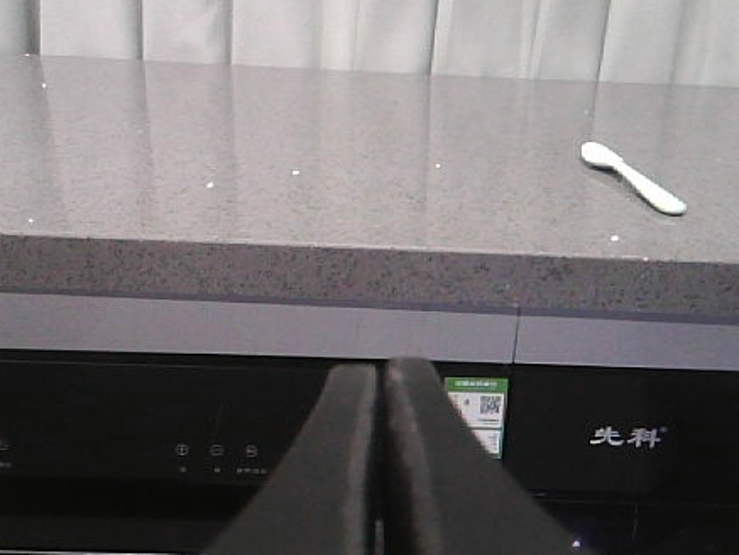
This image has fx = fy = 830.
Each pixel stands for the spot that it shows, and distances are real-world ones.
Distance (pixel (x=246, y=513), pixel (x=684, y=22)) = 117 centimetres
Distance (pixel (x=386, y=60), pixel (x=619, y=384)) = 66 centimetres
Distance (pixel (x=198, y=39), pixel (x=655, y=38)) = 61 centimetres
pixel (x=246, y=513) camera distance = 8 centimetres
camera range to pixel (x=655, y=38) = 110 centimetres
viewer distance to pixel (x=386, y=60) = 112 centimetres
